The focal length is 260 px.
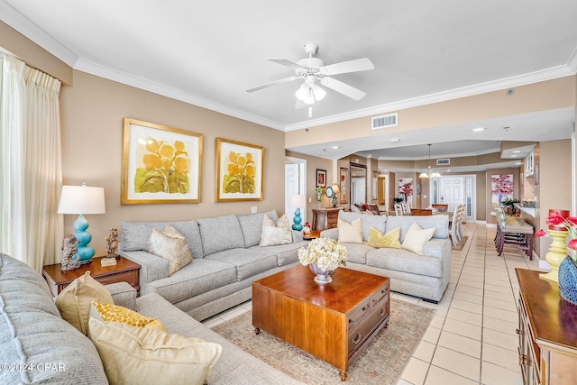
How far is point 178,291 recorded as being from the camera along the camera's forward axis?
2.42 meters

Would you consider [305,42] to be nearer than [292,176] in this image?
Yes

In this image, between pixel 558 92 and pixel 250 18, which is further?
pixel 558 92

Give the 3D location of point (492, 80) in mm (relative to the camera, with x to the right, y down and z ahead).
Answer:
(2422, -1326, 3057)

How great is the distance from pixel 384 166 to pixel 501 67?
24.8 ft

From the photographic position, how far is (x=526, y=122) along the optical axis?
3.29m

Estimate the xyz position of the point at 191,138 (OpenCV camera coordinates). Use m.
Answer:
(-1.39, -0.77, 3.68)

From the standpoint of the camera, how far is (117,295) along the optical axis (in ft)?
5.47

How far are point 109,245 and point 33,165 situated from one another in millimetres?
951

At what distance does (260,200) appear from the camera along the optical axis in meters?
4.75

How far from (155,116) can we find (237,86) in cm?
114

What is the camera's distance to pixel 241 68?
2793mm

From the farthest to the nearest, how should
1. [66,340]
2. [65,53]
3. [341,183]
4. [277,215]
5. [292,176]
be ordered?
[341,183]
[292,176]
[277,215]
[65,53]
[66,340]

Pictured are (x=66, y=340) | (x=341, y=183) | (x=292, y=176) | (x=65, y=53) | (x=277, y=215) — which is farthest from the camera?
(x=341, y=183)

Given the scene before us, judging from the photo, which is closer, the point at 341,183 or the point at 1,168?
the point at 1,168

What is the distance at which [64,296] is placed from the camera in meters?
1.14

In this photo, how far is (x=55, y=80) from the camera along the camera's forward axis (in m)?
2.47

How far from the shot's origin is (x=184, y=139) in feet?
11.8

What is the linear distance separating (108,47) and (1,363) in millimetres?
2803

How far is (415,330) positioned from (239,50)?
3.18 metres

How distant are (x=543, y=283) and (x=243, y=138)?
400 cm

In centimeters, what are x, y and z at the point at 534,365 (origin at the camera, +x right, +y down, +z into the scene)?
(113, 80, 119)

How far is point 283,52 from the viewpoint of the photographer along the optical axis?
2473 mm
